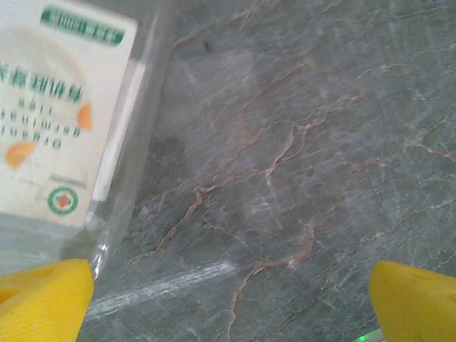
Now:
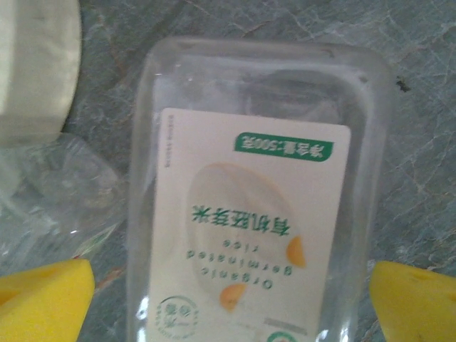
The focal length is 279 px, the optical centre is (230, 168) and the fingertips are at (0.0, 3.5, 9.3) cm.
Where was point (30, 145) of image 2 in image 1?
out of view
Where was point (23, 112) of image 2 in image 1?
out of view
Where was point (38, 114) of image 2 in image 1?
out of view
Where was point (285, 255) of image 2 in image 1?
[75, 118]
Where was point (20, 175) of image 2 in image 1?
out of view
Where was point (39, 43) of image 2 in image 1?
out of view
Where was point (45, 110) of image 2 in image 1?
out of view
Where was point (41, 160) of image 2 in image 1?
out of view
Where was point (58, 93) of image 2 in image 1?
out of view
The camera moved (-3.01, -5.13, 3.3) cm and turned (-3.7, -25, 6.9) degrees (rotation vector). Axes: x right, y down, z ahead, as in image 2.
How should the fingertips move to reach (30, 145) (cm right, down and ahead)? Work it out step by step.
In image 1: out of view, so can't triangulate
Depth ≈ 13.8 cm
Right of the camera = (x - centre x) * depth / focal length = (30 - 230) * 13.8 / 279 = -9.9 cm
Down from the camera = (y - centre y) * depth / focal length = (145 - 168) * 13.8 / 279 = -1.1 cm
From the fingertips = (right, down, depth) - fingertips = (-9.9, -1.1, 13.8) - (0.0, 3.5, 9.3) = (-9.9, -4.6, 4.5) cm
Would the fingertips close on that exact spot? no
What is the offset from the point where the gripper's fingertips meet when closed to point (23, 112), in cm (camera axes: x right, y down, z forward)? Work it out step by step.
In image 1: out of view, so can't triangulate
Depth ≈ 12.6 cm
Right of the camera ≈ -9.5 cm
Down from the camera ≈ -2.6 cm
From the fingertips = (right, down, depth) - fingertips = (-9.5, -2.6, 12.6) - (0.0, 3.5, 9.3) = (-9.5, -6.1, 3.3) cm
Would the fingertips close on that exact spot? no
